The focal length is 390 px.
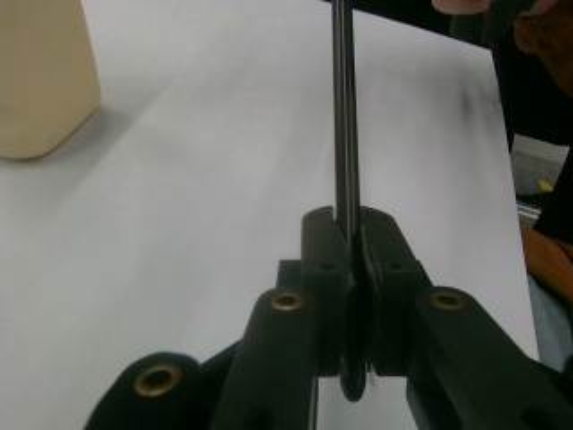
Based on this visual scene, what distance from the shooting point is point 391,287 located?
0.074 m

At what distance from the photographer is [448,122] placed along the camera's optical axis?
1.128 ft

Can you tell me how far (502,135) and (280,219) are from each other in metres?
0.241

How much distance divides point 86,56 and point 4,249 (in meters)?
0.123

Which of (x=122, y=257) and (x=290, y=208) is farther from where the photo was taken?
(x=290, y=208)

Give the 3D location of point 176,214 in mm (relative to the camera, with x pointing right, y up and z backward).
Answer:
(-64, 1, -230)

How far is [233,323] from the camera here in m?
0.190

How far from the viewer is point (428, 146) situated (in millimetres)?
315

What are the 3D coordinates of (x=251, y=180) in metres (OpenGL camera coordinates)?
(-0.023, 0.023, -0.258)

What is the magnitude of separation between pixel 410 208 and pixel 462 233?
0.038 meters

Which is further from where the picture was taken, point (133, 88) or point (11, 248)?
point (133, 88)

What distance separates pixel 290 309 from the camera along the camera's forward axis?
67mm

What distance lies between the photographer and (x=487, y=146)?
32.9cm

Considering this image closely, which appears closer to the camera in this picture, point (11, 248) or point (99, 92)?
point (11, 248)

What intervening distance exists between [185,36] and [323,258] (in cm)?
35.5

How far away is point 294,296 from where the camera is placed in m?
0.071

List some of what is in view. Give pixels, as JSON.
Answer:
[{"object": "black handle", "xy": [344, 126]}]

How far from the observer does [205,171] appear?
25.6 cm
